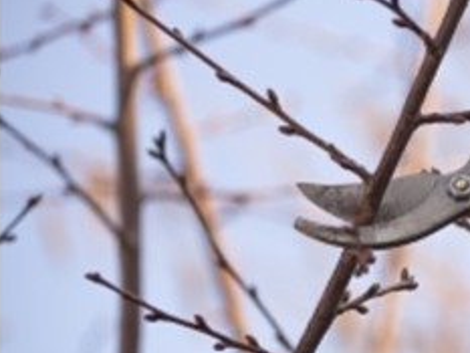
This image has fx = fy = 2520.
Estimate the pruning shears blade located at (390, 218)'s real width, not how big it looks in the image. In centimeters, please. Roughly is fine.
~2 centimeters
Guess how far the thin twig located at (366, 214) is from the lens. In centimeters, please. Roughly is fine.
~86 centimeters
